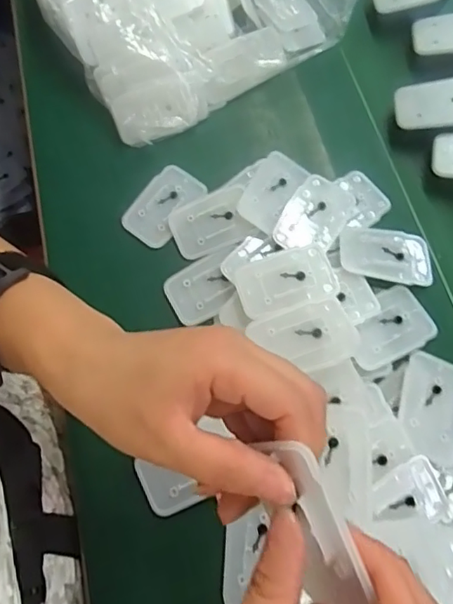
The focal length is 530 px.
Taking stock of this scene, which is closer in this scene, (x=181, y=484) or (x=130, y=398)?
(x=130, y=398)

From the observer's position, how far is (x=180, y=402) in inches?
9.09

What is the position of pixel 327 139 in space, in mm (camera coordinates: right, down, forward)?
(91, -148, 467)

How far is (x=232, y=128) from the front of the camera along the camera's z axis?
455mm

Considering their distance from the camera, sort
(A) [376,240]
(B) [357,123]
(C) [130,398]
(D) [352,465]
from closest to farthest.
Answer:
(C) [130,398] → (D) [352,465] → (A) [376,240] → (B) [357,123]

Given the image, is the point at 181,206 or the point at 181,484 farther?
the point at 181,206

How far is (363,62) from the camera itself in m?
0.463

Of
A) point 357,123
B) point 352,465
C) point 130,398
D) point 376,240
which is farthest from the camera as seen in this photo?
point 357,123

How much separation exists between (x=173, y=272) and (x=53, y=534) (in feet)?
0.634

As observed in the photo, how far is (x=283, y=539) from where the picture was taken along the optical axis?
0.234 m

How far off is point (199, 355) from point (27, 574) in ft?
0.701

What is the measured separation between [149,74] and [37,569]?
1.195 ft

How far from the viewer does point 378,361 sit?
39.3cm

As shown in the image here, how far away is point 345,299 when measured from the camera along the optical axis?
0.403 m

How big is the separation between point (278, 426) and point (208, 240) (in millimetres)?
212

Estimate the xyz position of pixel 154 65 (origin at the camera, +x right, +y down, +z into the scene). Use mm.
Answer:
(-60, -200, 420)

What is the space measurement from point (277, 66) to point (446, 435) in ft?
1.029

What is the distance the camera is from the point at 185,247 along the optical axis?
0.422 meters

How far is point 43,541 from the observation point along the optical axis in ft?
1.205

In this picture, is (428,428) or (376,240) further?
(376,240)

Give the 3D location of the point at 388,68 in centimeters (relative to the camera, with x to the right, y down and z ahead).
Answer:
(15.1, -21.7, 47.2)

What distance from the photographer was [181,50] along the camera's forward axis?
0.425m

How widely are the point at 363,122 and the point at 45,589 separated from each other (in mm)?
422
